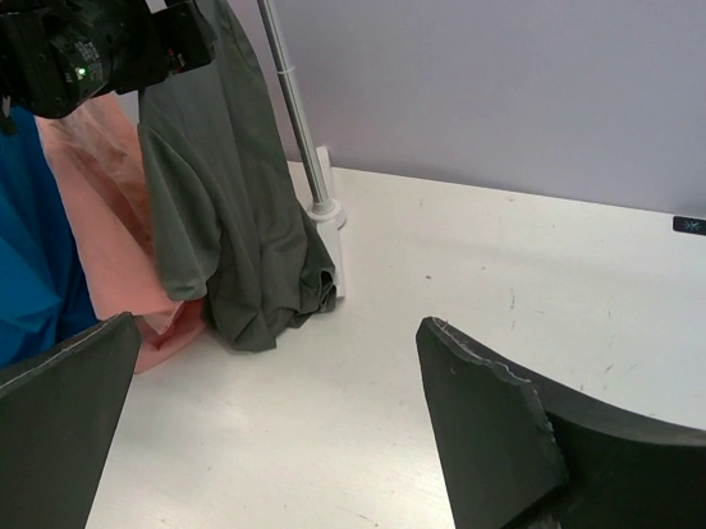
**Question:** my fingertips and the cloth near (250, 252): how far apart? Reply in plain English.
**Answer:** Right now, the cloth near (250, 252) is 0.449 metres from the gripper tips.

